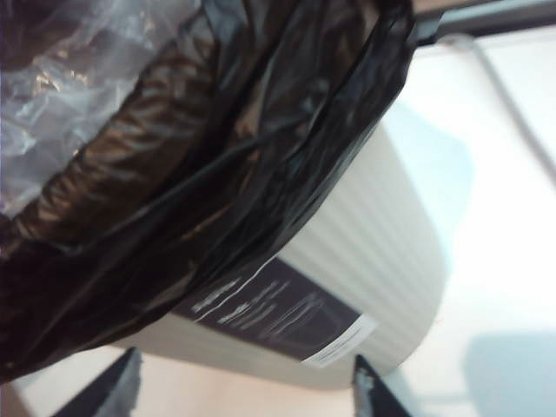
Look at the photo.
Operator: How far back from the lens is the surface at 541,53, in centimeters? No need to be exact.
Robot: About 34 cm.
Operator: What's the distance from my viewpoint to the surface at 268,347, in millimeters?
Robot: Roughly 197 mm.
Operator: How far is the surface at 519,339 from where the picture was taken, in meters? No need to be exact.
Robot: It's roughly 0.25 m from the lens.
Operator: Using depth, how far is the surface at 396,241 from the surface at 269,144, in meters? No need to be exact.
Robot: 0.13 m or so.
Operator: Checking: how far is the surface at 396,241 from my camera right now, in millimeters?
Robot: It's about 215 mm away.
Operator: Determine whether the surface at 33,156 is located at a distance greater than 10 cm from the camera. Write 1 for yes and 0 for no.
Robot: 1
